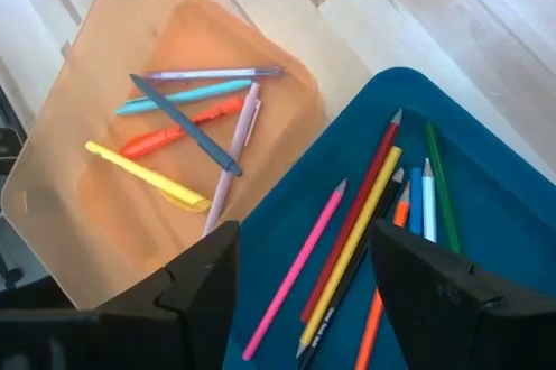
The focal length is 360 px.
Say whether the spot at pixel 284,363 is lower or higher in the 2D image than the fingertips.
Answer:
lower
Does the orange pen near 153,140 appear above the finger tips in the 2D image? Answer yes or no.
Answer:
yes
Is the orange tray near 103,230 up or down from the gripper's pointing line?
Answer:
down
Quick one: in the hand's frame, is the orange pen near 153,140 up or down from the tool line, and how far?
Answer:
down: 3.4 centimetres
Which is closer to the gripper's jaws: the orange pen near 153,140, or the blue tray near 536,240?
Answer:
the blue tray
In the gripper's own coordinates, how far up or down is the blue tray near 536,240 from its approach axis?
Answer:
down: 6.3 centimetres
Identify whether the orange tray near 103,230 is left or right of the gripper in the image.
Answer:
left
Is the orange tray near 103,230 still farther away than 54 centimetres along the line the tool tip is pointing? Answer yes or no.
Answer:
no
